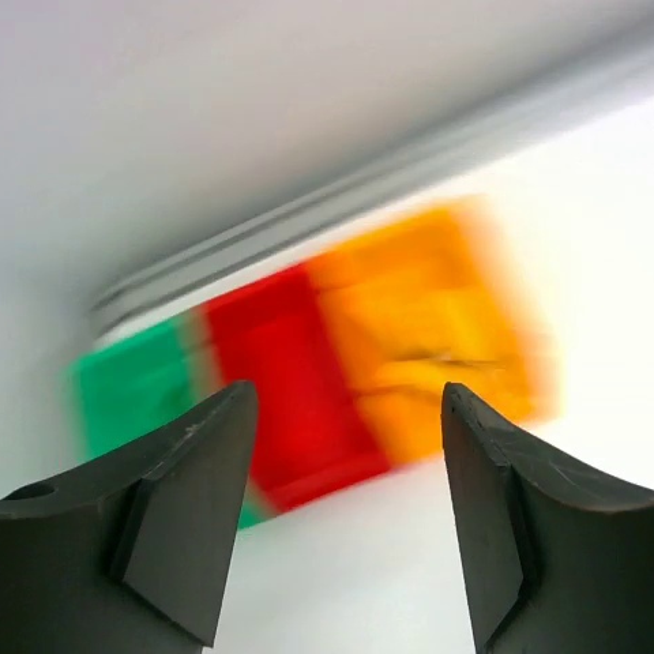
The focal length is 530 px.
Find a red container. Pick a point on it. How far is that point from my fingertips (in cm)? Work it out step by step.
Where the fingertips would meet: pixel (346, 392), depth ≈ 14.9 cm
Red container: pixel (316, 448), depth ≈ 45.7 cm
Ahead = object depth − fingertip depth = 45.7 − 14.9 = 30.8 cm
Right of the fingertips ≈ -3.8 cm
Down from the fingertips ≈ 8.2 cm
Distance = √(ahead² + right² + down²) = √(30.8² + (-3.8)² + 8.2²) = 32.1 cm
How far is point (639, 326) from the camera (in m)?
0.431
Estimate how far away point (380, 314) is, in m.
0.445
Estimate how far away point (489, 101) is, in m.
0.521
